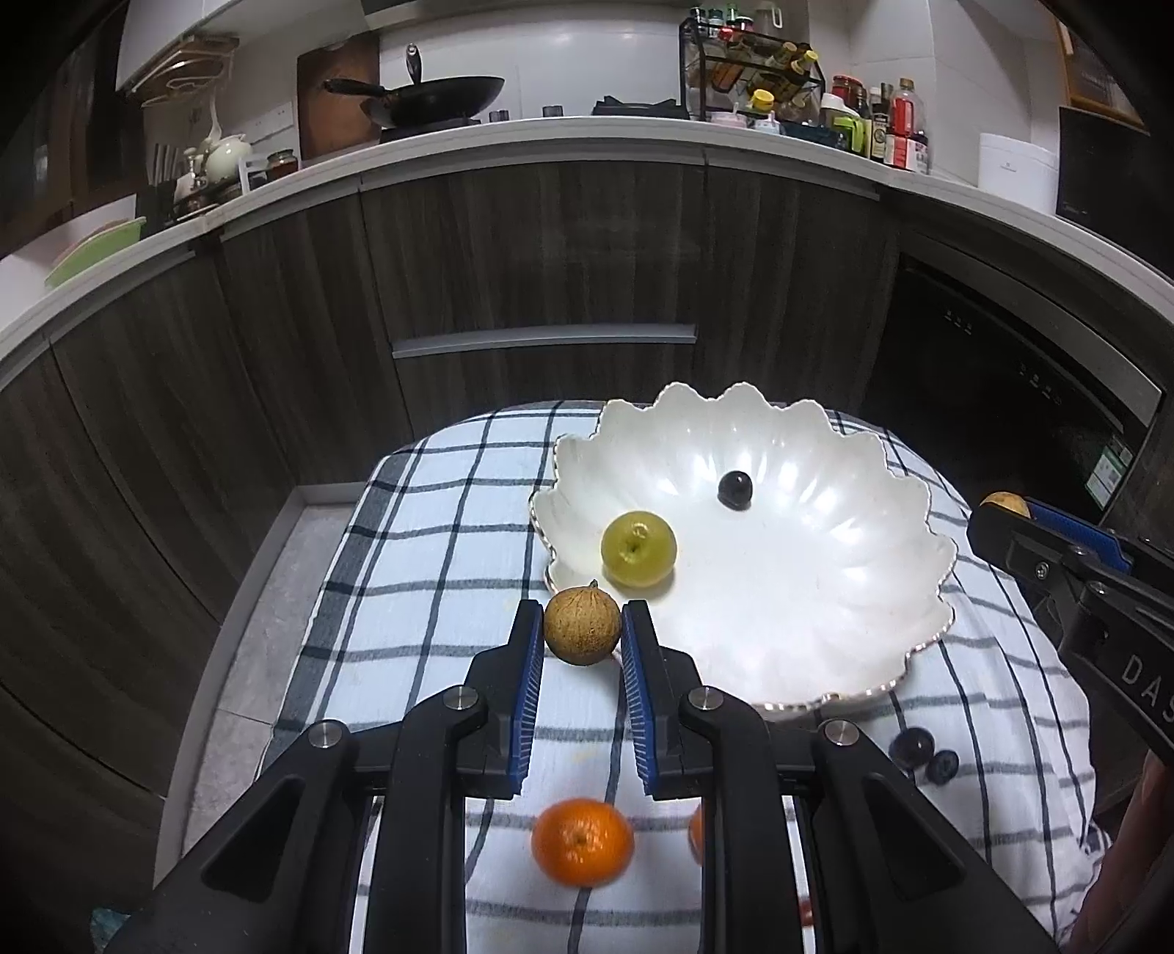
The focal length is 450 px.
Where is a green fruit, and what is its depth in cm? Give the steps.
Pixel: (639, 549)
Edge pixels: (600, 551), (676, 551)
Apparent span = 676 - 600 = 76 px
True span ≈ 4.7 cm
Depth = focal length · true span / apparent span = 450 · 4.7 / 76 = 27.8 cm
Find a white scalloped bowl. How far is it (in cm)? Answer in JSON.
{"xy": [808, 610], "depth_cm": 27.2}
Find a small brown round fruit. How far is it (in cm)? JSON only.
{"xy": [582, 628], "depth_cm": 11.3}
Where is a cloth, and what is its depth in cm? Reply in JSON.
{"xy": [441, 558], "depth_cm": 32.2}
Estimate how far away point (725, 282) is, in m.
0.725
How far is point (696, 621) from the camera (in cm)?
27.3
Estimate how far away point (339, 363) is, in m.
0.806
